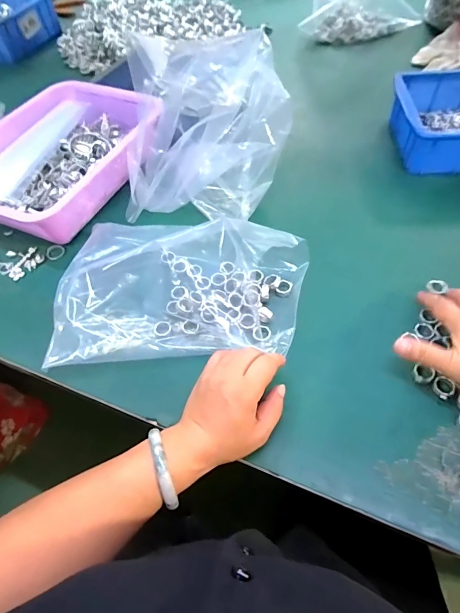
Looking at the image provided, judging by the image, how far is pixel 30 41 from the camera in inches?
35.39

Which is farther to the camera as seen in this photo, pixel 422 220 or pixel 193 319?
pixel 422 220

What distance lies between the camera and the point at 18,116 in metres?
0.595

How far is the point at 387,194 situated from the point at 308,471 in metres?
0.408

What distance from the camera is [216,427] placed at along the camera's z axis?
1.066 feet

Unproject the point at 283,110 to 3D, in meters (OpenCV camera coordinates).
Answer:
(0.063, -0.231, 0.449)

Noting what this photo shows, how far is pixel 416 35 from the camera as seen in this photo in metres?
0.808

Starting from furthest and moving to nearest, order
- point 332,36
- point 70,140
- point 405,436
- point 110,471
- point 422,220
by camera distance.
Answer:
point 332,36 > point 70,140 > point 422,220 > point 405,436 > point 110,471

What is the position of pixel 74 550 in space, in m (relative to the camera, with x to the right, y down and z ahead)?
(-0.113, 0.178, 0.276)

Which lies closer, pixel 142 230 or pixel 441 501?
pixel 441 501

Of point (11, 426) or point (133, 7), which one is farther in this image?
point (11, 426)

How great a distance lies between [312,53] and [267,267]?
0.609m

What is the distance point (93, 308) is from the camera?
0.454 m

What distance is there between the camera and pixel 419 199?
0.540 metres

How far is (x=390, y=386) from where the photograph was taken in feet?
1.284

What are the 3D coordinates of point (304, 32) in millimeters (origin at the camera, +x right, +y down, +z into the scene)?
(160, -585, 811)

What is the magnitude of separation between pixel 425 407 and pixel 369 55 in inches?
30.09

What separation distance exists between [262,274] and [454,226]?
269mm

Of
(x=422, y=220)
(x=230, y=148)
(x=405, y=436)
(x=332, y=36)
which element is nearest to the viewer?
(x=405, y=436)

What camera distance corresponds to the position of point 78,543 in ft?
0.913

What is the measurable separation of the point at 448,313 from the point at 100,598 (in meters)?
0.367

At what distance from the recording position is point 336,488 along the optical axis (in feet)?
1.112

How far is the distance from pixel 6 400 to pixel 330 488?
0.998 meters
